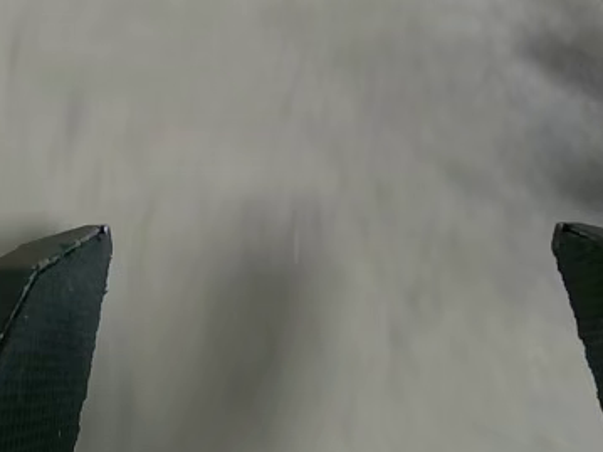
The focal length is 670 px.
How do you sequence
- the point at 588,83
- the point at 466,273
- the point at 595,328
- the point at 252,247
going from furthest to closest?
the point at 588,83 > the point at 466,273 > the point at 252,247 > the point at 595,328

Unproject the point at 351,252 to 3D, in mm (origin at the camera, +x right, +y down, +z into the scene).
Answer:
(11, 6, 154)

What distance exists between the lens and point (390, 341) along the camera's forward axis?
0.495ft

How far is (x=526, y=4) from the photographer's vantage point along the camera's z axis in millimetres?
260

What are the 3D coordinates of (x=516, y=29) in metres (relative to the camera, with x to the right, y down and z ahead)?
(0.079, -0.073, 0.247)

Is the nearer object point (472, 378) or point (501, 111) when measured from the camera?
point (472, 378)

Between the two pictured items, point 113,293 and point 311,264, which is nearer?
point 113,293

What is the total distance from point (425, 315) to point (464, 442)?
0.096 feet

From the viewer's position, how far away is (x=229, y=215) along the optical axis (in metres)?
0.14

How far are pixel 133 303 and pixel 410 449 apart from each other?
0.07 metres

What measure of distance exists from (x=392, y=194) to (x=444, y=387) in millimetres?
48

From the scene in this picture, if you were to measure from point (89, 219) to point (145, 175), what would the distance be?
0.01m

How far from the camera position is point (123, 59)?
0.13m

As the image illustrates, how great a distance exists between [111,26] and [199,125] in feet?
0.09

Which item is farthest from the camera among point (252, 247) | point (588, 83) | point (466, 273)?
point (588, 83)

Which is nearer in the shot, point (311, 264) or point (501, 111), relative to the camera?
point (311, 264)

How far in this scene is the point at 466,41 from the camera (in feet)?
0.73

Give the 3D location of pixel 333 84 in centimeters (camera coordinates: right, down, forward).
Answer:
(0.8, -3.7, 17.3)

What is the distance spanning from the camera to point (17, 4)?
122 mm

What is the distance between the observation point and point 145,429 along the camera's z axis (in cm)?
10.7

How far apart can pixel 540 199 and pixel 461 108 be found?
0.04 m

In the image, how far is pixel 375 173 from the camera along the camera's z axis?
0.17 meters

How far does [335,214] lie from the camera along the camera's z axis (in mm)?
155
